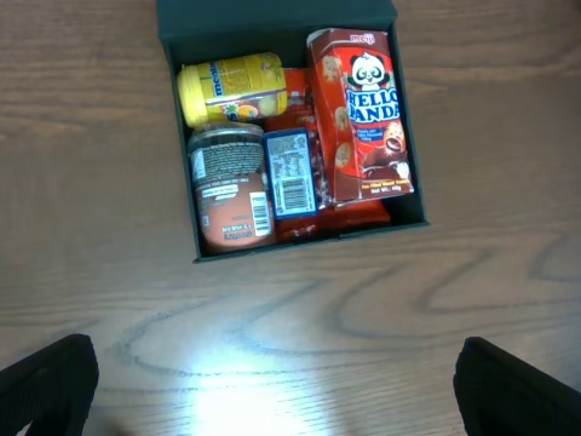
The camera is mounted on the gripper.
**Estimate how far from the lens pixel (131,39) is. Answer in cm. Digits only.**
37.7

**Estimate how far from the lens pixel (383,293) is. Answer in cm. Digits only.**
41.1

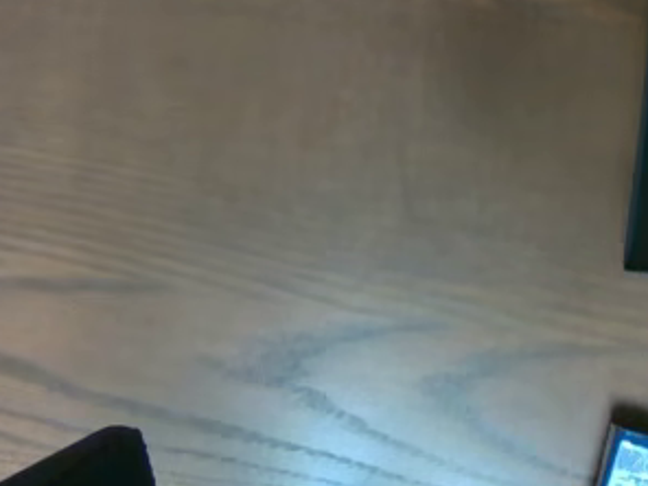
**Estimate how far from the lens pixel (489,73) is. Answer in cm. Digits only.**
38.5

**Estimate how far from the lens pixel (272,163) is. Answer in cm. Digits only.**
40.5

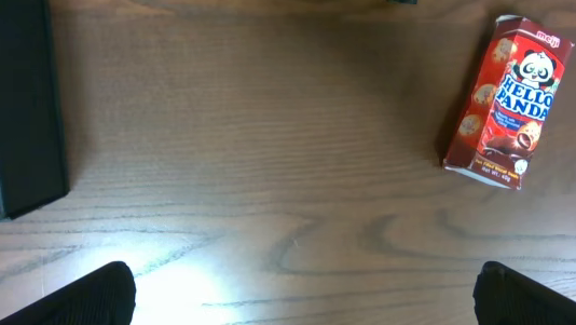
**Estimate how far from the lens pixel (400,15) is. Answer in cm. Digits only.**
31.9

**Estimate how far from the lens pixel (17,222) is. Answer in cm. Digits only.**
26.9

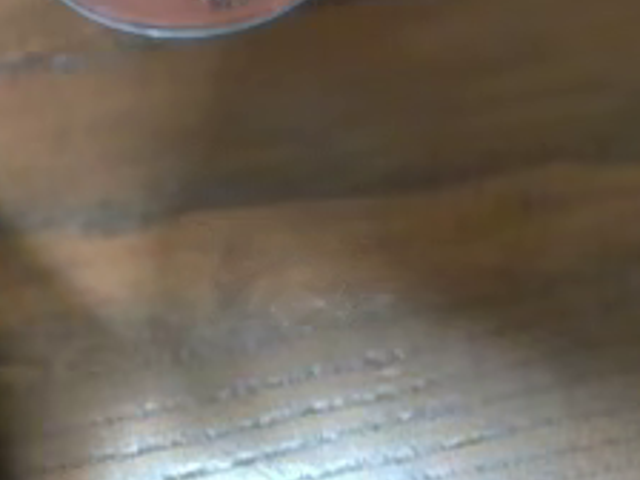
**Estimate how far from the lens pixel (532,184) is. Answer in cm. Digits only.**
13.7

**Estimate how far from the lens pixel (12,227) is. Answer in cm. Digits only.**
14.9

